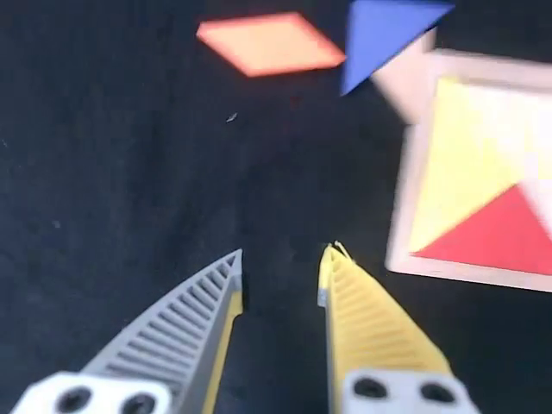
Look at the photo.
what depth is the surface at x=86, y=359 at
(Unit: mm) About 223 mm.
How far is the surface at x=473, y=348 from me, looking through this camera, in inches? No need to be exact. About 9 in.
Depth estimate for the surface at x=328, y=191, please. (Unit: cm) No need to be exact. About 20 cm.
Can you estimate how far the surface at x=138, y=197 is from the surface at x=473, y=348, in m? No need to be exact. About 0.20 m.
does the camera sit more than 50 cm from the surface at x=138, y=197 No.
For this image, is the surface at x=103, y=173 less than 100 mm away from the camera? No.
